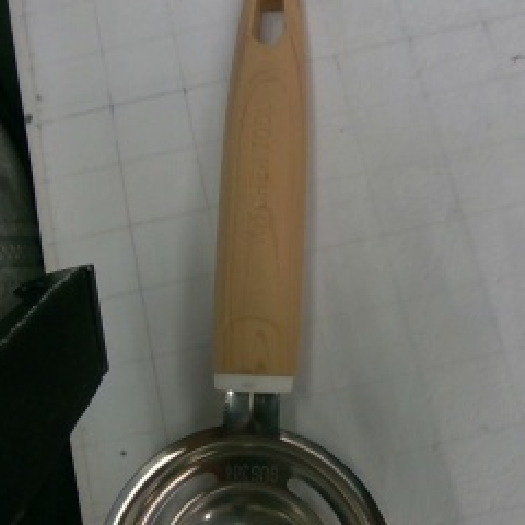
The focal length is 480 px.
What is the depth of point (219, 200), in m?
0.13
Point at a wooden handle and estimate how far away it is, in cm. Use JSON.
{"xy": [263, 180], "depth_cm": 12.7}
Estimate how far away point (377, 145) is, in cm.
14.2
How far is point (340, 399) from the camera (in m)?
0.13
